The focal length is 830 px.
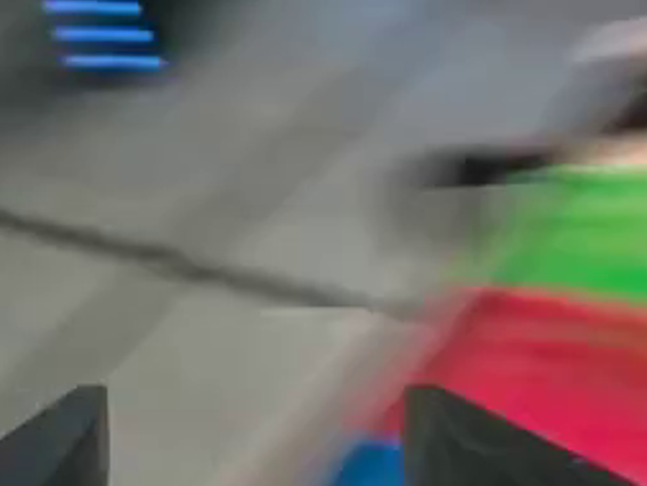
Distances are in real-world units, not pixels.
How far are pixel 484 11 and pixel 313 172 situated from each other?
3.510ft

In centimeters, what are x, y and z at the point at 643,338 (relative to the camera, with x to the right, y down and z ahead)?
(14.8, 4.6, 41.8)

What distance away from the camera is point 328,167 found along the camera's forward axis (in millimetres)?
2559

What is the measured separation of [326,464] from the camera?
42.6 cm

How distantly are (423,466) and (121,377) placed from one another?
1.963 m

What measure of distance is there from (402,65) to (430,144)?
0.598 meters

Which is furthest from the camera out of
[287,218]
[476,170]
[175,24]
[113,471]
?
[175,24]

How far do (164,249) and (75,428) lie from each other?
93.29 inches

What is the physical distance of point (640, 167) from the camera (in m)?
0.609

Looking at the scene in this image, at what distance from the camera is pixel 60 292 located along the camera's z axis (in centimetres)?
235.6

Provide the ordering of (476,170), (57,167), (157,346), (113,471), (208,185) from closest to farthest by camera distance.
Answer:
(476,170), (113,471), (157,346), (208,185), (57,167)

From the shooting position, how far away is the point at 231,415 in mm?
1770

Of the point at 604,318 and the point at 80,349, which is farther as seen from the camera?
the point at 80,349

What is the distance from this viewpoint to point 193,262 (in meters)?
2.317

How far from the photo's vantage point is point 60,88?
11.810 ft

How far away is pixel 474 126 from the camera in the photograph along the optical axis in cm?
252.6

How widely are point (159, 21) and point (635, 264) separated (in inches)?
127.99

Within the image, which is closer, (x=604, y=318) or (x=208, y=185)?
(x=604, y=318)

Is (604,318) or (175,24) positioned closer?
(604,318)

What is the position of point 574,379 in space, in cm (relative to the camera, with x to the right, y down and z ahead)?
(12.7, 7.2, 45.3)

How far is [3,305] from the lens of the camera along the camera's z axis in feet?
7.803

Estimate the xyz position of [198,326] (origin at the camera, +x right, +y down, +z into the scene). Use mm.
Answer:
(-319, 210, 2066)

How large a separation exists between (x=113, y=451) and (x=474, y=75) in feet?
5.582
